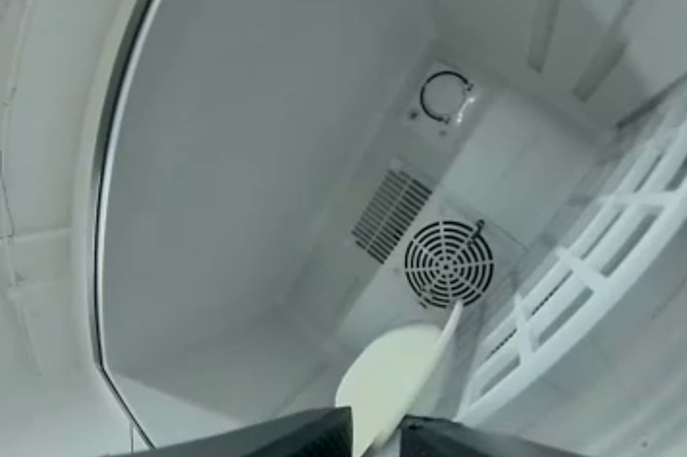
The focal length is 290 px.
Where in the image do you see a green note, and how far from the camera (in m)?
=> I can't spot any green note.
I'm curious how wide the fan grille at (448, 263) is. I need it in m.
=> Maybe 0.082 m.
